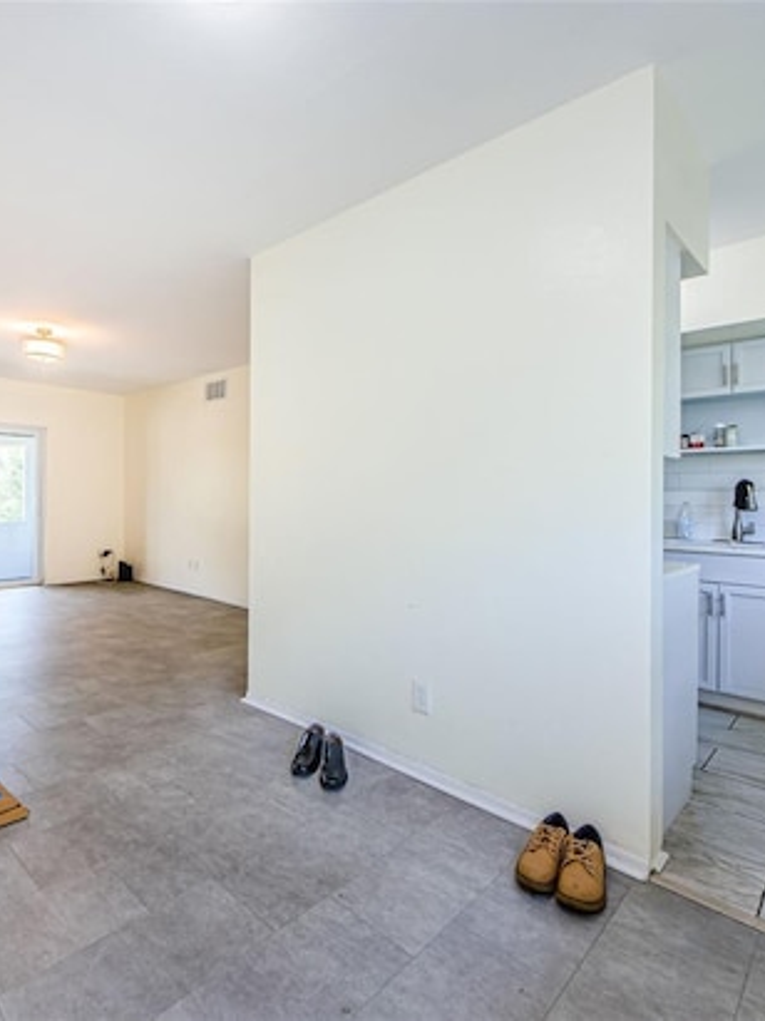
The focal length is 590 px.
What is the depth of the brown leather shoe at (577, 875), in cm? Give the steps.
Edge pixels: (585, 824), (585, 915)
Actual size parallel to the image plane ≈ 26.2 cm
Apparent size = 915 - 824 = 91 px
Distance = focal length × actual size / apparent size = 590 × 26.2 / 91 = 169.9 cm
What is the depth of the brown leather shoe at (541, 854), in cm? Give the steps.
Edge pixels: (554, 812), (532, 894)
Actual size parallel to the image plane ≈ 25.9 cm
Apparent size = √((554 - 532)² + (894 - 812)²) = 85 px
Distance = focal length × actual size / apparent size = 590 × 25.9 / 85 = 179.8 cm
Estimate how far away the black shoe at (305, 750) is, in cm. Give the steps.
Edge pixels: (315, 723), (300, 777)
Actual size parallel to the image plane ≈ 24.0 cm
Apparent size = √((315 - 300)² + (777 - 723)²) = 56 px
Distance = focal length × actual size / apparent size = 590 × 24.0 / 56 = 252.9 cm
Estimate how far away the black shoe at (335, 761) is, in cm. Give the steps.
Edge pixels: (333, 732), (333, 791)
Actual size parallel to the image plane ≈ 24.5 cm
Apparent size = 791 - 732 = 59 px
Distance = focal length × actual size / apparent size = 590 × 24.5 / 59 = 245.0 cm
